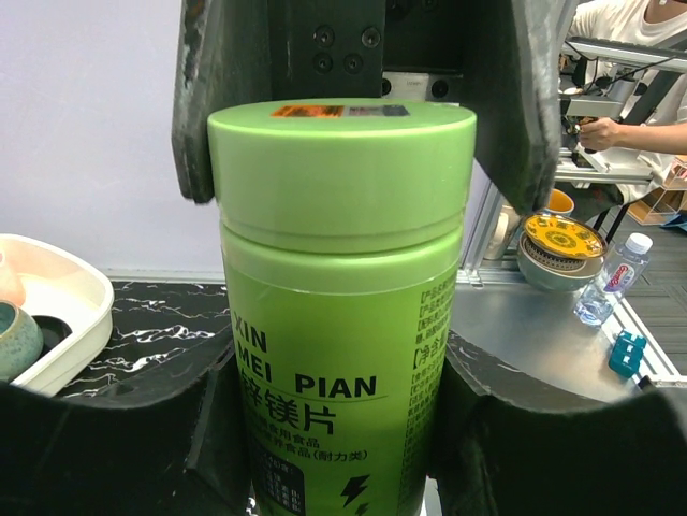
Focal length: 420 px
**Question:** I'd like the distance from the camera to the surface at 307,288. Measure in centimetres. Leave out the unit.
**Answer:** 7.1

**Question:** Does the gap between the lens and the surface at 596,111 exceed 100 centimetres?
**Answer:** No

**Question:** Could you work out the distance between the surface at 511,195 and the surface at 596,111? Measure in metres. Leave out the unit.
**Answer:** 0.825

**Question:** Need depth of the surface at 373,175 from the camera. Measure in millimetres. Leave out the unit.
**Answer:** 62

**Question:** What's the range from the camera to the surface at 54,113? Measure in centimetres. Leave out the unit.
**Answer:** 63.0

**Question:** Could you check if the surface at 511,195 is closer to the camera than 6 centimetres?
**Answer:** No

